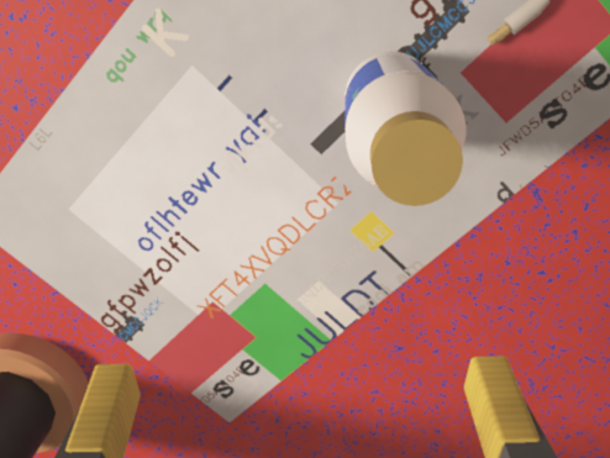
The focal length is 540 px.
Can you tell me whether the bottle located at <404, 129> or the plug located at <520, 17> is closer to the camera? the bottle
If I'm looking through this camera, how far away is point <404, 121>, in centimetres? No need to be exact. 18 cm
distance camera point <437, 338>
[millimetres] 349 mm
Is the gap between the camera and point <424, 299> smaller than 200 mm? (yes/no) no
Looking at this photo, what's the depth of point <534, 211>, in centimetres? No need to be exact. 31 cm
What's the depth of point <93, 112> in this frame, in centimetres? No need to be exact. 30 cm
